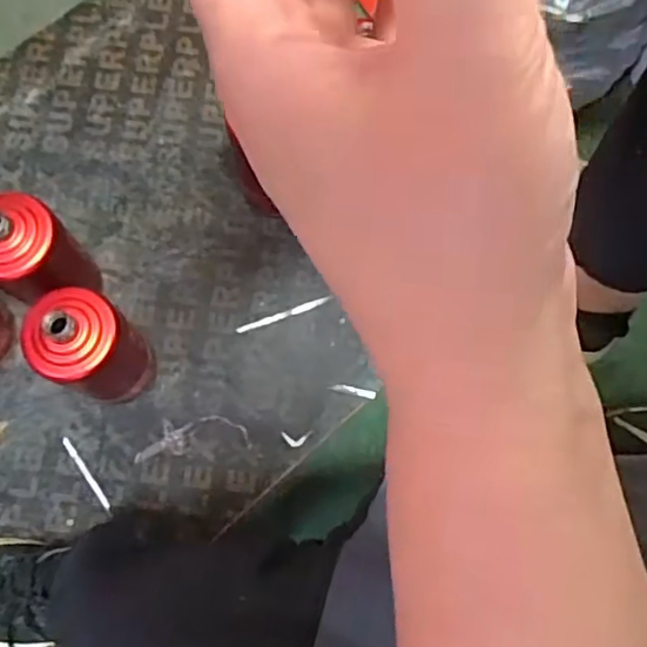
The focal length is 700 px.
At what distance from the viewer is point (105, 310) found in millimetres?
600

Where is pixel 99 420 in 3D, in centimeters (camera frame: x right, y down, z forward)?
(-23.6, 10.2, 72.9)

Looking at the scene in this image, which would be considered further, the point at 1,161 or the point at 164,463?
the point at 1,161

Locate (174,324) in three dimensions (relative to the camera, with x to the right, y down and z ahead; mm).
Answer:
(-162, 1, 755)

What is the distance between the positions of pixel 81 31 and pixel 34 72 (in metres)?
0.077

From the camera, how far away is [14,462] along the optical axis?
719 millimetres

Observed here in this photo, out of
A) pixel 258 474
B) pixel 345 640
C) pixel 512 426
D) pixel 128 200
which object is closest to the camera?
pixel 512 426

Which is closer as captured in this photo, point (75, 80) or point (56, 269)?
point (56, 269)

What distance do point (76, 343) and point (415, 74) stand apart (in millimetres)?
517

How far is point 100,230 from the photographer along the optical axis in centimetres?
78.5

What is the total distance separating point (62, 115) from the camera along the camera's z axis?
0.819 meters

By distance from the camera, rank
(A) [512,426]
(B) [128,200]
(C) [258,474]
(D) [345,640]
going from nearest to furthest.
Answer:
(A) [512,426]
(D) [345,640]
(C) [258,474]
(B) [128,200]

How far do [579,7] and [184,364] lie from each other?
56.3 centimetres

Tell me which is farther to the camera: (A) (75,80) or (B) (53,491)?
(A) (75,80)

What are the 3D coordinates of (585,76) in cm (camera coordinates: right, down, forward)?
(33.4, -31.5, 89.3)

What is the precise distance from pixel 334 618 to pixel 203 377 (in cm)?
51.5

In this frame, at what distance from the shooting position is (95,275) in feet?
2.501

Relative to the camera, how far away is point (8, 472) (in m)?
0.716

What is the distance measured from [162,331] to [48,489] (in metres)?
0.197

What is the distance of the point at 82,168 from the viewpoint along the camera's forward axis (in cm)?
80.2

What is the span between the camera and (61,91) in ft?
2.710

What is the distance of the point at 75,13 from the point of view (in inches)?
33.46

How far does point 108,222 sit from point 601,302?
20.82 inches
